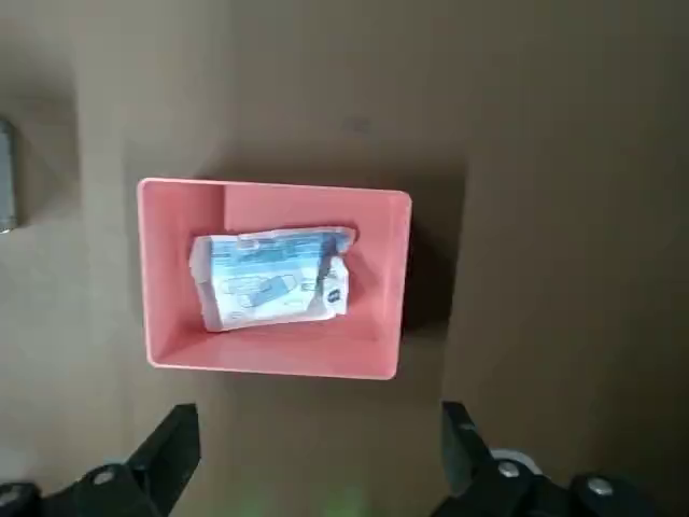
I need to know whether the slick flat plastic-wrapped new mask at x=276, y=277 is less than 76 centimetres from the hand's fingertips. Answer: yes
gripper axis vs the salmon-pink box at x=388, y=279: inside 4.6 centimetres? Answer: no
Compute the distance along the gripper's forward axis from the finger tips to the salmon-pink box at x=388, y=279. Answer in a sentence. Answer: The approach-axis offset between the TCP and the salmon-pink box at x=388, y=279 is 37.4 centimetres.
